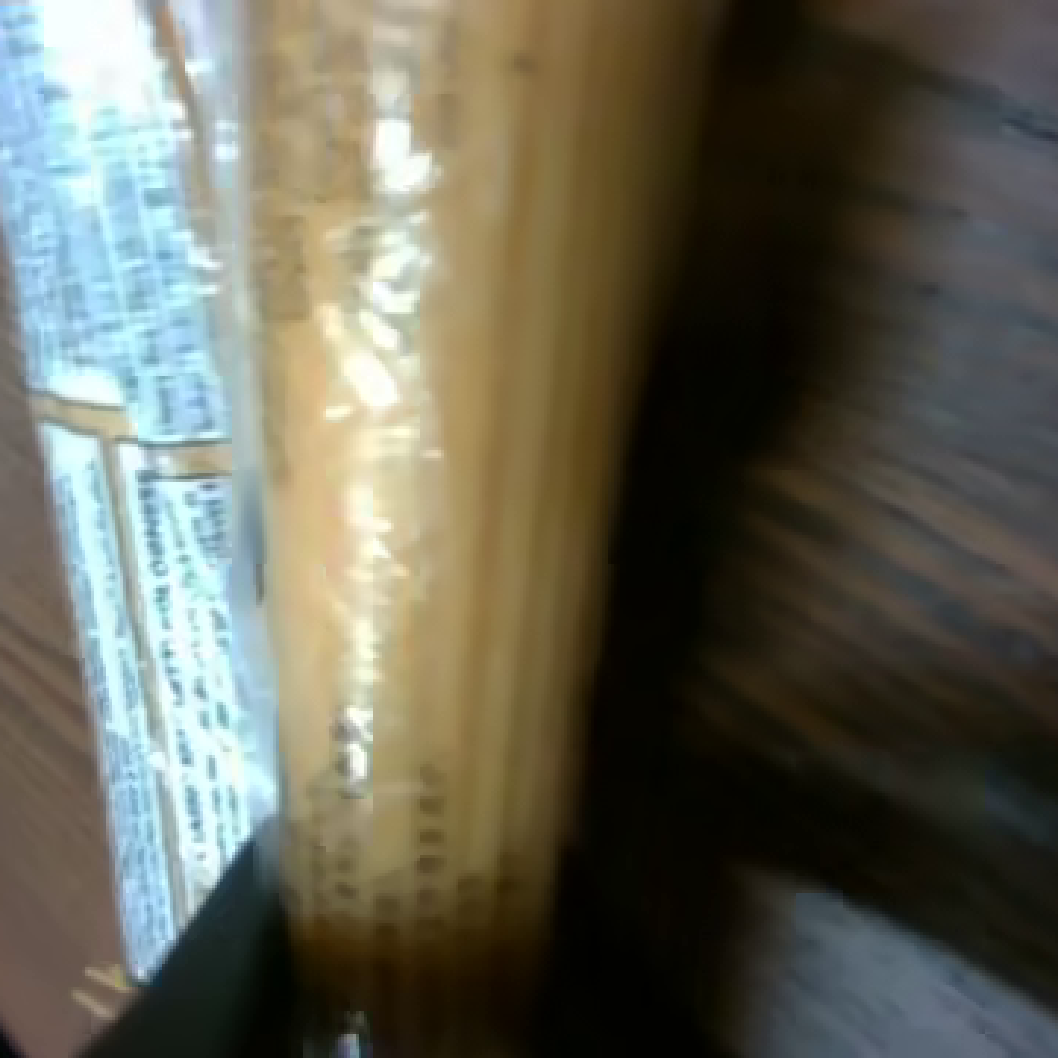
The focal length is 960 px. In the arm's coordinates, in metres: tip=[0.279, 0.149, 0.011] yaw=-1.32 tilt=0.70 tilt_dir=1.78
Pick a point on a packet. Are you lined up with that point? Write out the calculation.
Packet: pixel (421, 592)
Where the gripper would land, going straight down: (536, 767)
Error right in the image ≈ 0.011 m (measured parallel to the ground, though from here the point appears left of the landing spot)
Error up in the image ≈ 0.040 m
Image right, in the arm's axes = (cos(yaw), sin(yaw)) = (cos(-1.32), sin(-1.32)) = (0.248, -0.969)
Image up, in the arm's axes = (-sin(yaw), cos(yaw)) = (0.969, 0.248)
Move = error right × image right + error up × image up = 0.011 × (0.248, -0.969) + 0.040 × (0.969, 0.248) = (0.041, -0.001) m
New position = tip + move = (0.279, 0.149) + (0.041, -0.001) = (0.320, 0.148) m
Distance to move = √(0.041² + (-0.001)²) = 0.041 m
Lined up (within 0.02 m)? 0.041 ≥ 0.02, so no
